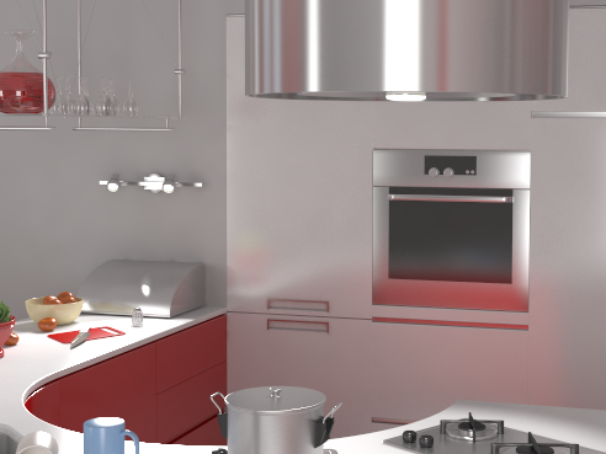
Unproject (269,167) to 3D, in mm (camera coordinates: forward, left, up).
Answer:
(4273, 130, 231)

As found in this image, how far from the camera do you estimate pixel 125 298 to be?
165 inches

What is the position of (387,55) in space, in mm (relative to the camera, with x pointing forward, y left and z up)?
(1870, -145, 295)

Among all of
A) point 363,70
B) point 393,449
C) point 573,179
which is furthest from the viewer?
point 573,179

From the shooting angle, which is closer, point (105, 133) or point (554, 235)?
point (554, 235)

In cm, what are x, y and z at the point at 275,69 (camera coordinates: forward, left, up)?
(199, 5, 29)

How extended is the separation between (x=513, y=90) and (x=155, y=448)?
1145 millimetres

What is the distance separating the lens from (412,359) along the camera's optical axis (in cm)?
414

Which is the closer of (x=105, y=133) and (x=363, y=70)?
(x=363, y=70)

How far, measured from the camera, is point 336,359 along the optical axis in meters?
4.24

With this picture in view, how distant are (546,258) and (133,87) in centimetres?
178

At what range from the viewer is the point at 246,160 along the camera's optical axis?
14.1 feet

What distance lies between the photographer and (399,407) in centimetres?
417

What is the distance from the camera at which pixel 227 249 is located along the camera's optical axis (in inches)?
172

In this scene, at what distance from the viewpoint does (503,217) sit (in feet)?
13.1

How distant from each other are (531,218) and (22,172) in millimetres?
2128

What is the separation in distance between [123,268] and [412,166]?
1.21 meters

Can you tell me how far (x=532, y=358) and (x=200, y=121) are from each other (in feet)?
5.21

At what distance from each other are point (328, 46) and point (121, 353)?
1.97 meters

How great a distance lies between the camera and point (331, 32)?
1.90 m

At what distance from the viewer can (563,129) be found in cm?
388

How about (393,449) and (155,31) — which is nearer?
(393,449)

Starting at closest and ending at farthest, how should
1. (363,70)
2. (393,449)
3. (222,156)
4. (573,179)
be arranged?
(363,70) → (393,449) → (573,179) → (222,156)
